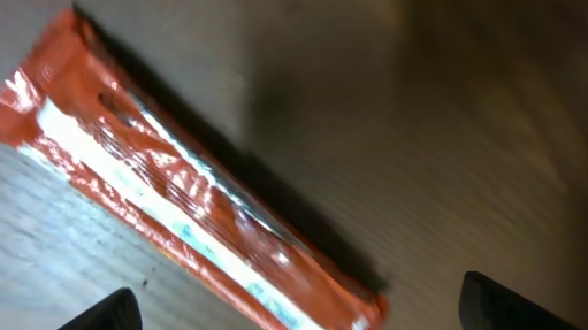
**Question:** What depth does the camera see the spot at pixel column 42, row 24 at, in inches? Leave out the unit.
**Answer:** 4.9

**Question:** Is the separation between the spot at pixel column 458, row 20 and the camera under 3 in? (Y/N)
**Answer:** N.

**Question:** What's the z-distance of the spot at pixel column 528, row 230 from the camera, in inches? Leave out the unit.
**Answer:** 7.0

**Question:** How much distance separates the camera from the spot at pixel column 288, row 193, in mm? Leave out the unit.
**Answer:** 154

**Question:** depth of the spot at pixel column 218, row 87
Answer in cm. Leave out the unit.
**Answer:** 13.9

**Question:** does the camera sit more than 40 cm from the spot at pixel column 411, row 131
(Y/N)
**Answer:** N.

